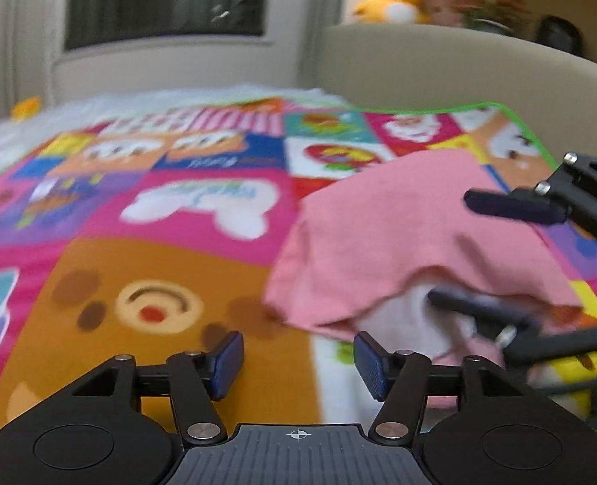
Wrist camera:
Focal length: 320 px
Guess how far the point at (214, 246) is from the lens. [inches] 9.5in
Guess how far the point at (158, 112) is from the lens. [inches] 26.6in
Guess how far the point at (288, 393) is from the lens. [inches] 6.3in
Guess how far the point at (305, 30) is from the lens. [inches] 71.7in
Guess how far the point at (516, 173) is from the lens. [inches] 18.7in
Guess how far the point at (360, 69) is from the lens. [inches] 39.3in
